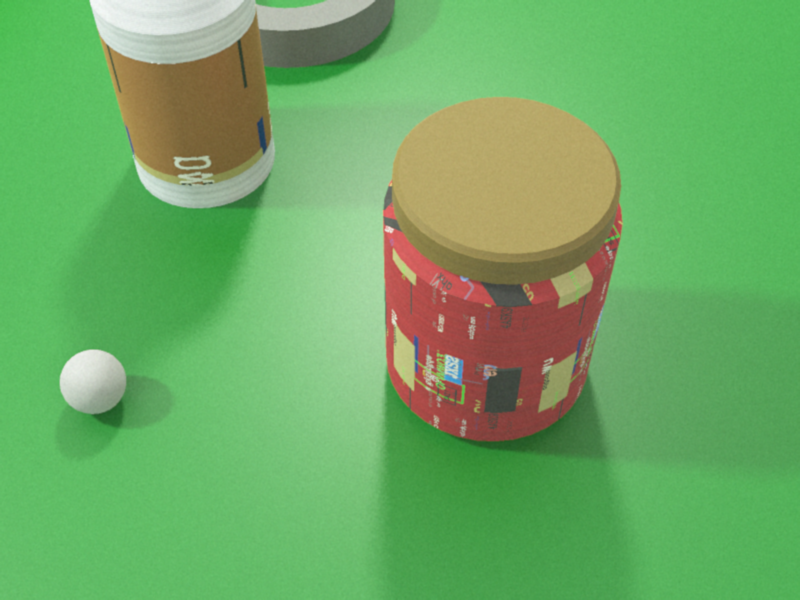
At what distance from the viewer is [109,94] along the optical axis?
1.789 ft

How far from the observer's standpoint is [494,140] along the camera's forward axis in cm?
36.4

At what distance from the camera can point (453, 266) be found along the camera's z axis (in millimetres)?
343

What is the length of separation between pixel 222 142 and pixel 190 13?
0.220 ft

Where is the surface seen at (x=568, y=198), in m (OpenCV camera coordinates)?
(0.055, -0.033, 0.348)

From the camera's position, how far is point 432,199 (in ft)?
1.140

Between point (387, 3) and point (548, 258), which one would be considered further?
point (387, 3)

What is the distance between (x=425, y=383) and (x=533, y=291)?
0.071 meters

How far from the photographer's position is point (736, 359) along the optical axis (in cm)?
44.5

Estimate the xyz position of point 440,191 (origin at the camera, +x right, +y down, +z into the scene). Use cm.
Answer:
(1.3, -3.5, 35.0)

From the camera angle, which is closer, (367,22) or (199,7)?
(199,7)

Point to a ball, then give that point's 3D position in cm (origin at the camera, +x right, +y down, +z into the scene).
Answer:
(93, 381), at (-11.8, 3.1, 41.2)

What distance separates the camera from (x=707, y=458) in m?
0.416

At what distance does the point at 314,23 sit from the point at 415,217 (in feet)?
0.766

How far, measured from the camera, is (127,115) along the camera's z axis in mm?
467

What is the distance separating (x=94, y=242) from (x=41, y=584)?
0.162 m

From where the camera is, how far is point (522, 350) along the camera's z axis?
14.44 inches

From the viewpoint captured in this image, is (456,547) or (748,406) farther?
(748,406)
